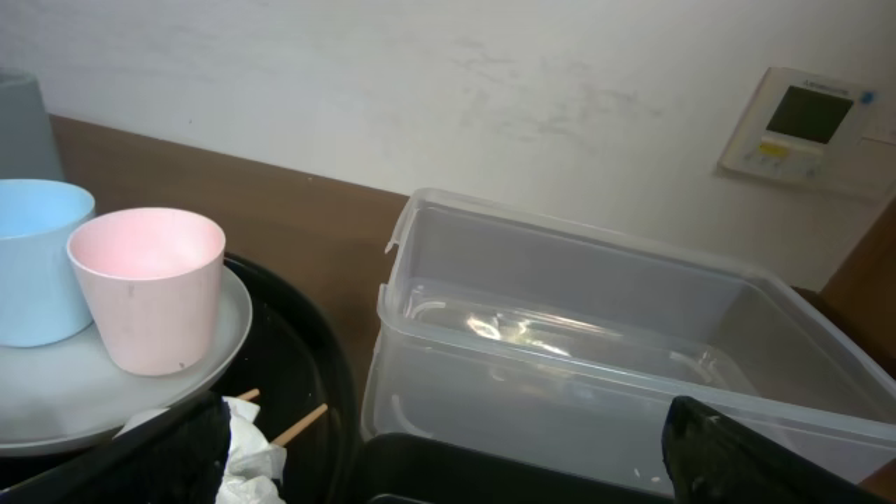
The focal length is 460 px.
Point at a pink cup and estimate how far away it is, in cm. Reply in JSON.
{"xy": [144, 251], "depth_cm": 28.3}
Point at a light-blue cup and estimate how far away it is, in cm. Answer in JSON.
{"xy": [45, 205], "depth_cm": 28.7}
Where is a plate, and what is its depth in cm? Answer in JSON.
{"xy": [70, 398], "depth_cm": 25.6}
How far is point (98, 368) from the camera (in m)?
0.28
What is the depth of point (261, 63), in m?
0.56
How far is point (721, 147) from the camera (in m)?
0.57
